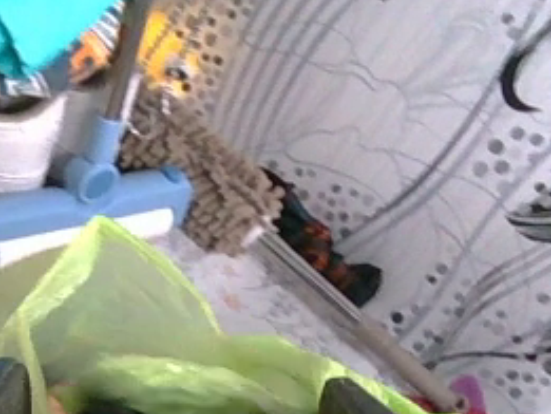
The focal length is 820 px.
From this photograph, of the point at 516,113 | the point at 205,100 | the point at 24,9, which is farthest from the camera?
the point at 205,100

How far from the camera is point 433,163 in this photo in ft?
2.90

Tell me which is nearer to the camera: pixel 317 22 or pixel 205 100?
pixel 317 22

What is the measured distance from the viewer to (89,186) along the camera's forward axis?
70.5cm

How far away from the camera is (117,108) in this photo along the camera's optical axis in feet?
2.23

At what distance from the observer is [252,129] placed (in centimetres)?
99.1

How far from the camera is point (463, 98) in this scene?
84.4 centimetres

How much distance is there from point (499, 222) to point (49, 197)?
0.46 meters

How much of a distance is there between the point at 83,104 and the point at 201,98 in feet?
1.05

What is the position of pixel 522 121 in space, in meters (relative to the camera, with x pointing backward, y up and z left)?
(-0.821, 0.079, -0.231)

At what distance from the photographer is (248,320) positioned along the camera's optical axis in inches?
32.23

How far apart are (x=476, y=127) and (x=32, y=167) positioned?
0.43 metres

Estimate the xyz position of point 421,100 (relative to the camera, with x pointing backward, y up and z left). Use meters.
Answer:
(-0.867, 0.105, -0.144)

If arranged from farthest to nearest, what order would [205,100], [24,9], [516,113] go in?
[205,100]
[516,113]
[24,9]

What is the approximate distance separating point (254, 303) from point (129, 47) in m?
0.30

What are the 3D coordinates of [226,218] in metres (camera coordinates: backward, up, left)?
(-0.828, -0.012, 0.050)

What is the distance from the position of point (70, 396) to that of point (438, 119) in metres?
0.72

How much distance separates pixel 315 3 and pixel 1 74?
17.16 inches

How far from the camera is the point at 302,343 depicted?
0.84m

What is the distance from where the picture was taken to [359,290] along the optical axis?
94.3cm

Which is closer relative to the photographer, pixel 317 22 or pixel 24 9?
pixel 24 9

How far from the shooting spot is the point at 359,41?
881mm
